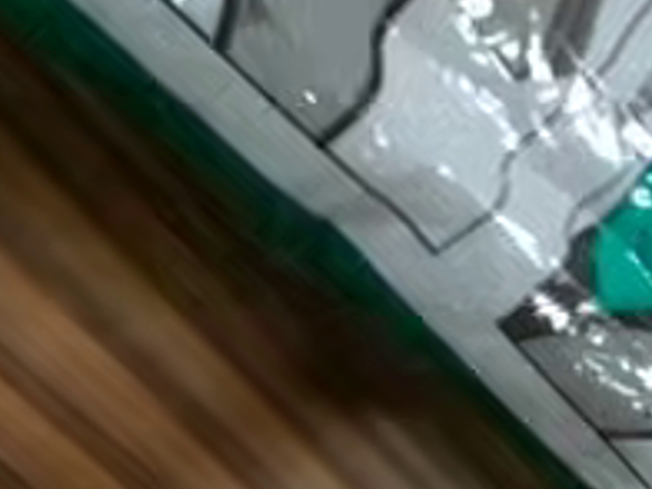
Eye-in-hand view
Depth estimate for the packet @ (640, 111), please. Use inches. 3.9 inches
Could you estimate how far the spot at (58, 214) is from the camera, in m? 0.109 meters
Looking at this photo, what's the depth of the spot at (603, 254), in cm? 9.9 centimeters
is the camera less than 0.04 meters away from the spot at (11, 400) no
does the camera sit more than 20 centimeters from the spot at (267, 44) no
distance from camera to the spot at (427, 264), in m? 0.093 meters
